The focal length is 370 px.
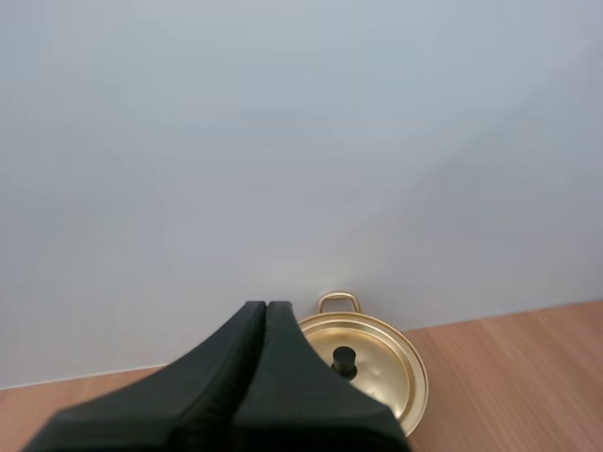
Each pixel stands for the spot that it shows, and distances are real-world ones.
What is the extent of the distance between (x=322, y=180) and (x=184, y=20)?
0.609 feet

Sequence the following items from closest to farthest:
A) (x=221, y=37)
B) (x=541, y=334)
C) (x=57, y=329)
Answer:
(x=221, y=37), (x=57, y=329), (x=541, y=334)

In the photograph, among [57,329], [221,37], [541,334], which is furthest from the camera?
[541,334]

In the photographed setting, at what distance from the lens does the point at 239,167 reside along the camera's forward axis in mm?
355

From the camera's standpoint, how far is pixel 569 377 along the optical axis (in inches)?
17.74

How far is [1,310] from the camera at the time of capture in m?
0.399

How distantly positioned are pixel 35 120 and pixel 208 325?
0.938 ft

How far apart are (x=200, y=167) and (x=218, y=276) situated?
0.448 feet

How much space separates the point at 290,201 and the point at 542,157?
0.940 ft

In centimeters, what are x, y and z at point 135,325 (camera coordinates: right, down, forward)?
(-21.0, 12.2, 44.2)

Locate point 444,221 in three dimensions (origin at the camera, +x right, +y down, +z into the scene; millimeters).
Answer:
(161, -4, 434)

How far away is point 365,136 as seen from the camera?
36.0cm

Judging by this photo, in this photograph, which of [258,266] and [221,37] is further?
[258,266]

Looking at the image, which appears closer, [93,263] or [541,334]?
[93,263]

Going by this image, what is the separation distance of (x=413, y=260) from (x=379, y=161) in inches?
5.85

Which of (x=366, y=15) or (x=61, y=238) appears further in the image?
(x=61, y=238)

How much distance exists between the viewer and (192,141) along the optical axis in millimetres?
334

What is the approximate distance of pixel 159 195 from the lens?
0.358m

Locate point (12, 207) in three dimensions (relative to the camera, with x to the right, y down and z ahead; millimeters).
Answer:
(-277, -16, 340)

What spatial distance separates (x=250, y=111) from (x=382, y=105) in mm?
125

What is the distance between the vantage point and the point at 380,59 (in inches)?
12.72

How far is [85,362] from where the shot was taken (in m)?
0.461

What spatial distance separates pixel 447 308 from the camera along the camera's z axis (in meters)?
0.518
